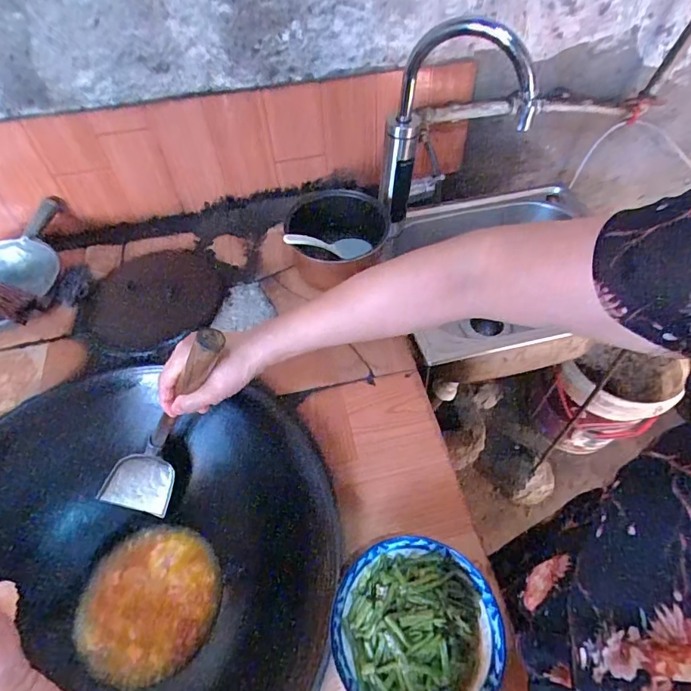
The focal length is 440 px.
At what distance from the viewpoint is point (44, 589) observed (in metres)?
0.591

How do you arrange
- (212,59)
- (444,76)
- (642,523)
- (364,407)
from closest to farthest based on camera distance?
(642,523) < (364,407) < (212,59) < (444,76)

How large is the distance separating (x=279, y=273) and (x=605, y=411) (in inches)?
33.77

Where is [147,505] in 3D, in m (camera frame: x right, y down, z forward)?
(-0.306, 0.247, 0.683)

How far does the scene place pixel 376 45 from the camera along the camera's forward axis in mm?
755

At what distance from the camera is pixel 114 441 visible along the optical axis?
67.6 cm

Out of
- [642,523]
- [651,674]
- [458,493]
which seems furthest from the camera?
[458,493]

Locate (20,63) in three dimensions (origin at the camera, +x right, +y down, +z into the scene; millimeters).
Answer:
(-484, -420, 658)

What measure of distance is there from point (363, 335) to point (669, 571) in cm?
27.8

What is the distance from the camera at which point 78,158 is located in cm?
75.7

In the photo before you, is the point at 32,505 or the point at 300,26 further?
the point at 300,26

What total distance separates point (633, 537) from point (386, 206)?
26.61 inches

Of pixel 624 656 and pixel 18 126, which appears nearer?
pixel 624 656

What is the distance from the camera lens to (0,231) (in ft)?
2.693

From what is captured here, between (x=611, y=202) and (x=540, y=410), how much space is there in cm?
62.2

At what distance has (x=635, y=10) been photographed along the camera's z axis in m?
0.769

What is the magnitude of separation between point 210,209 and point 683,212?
817 millimetres

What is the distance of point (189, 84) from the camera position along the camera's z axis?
2.414 feet

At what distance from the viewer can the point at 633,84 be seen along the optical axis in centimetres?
85.5

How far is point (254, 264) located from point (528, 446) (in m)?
0.997

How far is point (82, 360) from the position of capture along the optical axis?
704 mm

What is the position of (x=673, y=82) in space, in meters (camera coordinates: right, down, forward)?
(0.659, -0.527, 0.888)

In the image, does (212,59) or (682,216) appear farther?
(212,59)
